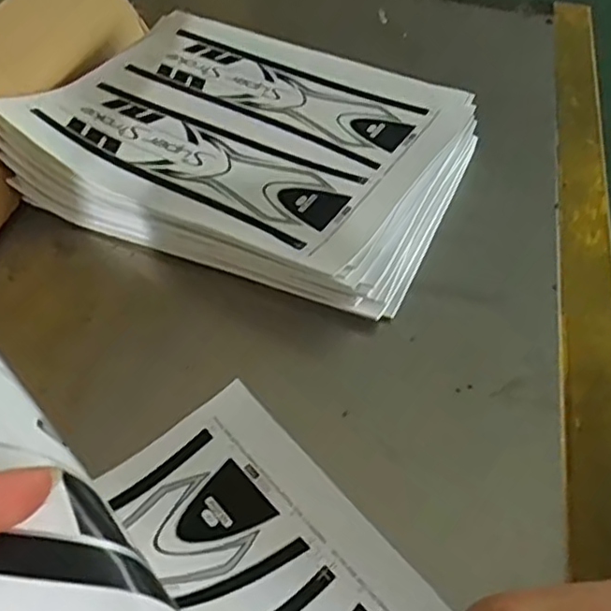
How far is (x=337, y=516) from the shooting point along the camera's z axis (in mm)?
365

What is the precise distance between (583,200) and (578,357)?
0.169 m

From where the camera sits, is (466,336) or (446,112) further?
(446,112)

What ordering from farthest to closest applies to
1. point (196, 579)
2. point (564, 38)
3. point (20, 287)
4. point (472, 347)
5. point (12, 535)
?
point (564, 38) > point (20, 287) > point (472, 347) > point (196, 579) > point (12, 535)

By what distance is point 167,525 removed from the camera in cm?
35.9

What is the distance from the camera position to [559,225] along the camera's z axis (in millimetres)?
514

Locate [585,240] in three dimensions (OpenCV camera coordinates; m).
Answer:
(0.221, -0.051, 0.508)

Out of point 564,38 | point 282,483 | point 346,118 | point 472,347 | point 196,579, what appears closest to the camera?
point 196,579

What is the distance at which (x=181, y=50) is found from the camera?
0.625 metres

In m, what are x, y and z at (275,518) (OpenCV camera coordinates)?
(-0.016, 0.118, 0.366)

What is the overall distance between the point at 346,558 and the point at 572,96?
497 millimetres

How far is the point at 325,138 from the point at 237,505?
0.306m

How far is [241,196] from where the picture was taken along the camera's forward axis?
0.490 meters

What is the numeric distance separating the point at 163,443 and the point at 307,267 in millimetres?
144

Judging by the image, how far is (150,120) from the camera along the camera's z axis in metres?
0.557

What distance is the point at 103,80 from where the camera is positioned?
1.930 ft

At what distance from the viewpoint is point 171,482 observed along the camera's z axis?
381mm

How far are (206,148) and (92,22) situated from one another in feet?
0.720

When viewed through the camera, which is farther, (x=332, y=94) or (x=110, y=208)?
(x=332, y=94)

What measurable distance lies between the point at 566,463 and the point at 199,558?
0.715 ft

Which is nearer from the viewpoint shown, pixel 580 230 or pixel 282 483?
pixel 282 483

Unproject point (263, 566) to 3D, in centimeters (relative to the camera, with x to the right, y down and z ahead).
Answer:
(-2.2, 13.6, 34.5)

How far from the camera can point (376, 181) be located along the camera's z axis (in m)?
0.506
